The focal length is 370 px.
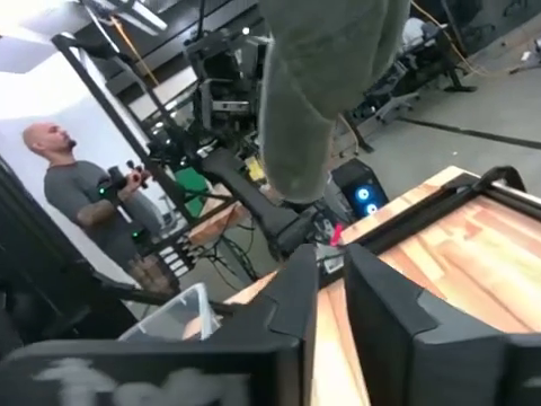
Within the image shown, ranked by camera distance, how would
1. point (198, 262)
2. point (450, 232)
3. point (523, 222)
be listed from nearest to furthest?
point (523, 222)
point (450, 232)
point (198, 262)

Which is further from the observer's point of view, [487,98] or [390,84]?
[390,84]

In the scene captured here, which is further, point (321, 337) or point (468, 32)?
point (468, 32)

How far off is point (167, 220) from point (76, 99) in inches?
66.63

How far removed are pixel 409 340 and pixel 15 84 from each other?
3.811 m

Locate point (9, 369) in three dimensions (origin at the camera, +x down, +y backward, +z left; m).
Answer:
(0.015, -0.036, 0.024)

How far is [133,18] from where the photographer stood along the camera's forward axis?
3.508m

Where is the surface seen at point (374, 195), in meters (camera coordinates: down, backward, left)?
(-0.046, -2.246, -0.652)

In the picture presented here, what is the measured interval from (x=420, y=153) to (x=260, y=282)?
2.842 m

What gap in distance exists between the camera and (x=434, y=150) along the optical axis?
10.376 ft

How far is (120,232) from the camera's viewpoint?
196.9 cm

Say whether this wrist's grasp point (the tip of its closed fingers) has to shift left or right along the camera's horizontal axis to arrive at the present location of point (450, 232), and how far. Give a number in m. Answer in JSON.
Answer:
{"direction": "right", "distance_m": 0.298}

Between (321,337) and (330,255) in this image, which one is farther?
(330,255)

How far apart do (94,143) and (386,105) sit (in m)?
3.407

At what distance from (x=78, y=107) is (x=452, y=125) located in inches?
131.23

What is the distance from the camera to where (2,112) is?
3.109 metres

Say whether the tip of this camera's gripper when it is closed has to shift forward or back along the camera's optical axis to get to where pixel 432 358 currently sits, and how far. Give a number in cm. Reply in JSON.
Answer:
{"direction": "back", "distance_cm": 5.6}

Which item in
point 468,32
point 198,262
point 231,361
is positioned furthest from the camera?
point 468,32

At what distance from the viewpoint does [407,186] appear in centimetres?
284.5

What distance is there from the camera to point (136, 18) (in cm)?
352.6

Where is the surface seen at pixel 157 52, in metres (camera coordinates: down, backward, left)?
(-1.890, -4.710, 1.410)

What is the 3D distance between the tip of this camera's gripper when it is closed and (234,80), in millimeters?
413

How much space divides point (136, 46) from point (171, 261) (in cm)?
373.2

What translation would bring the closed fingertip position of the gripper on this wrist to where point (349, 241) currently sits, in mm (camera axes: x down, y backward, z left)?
(68, -696, -157)

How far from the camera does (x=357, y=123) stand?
4.703 metres

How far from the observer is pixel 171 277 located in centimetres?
198.9

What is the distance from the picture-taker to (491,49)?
14.286 feet
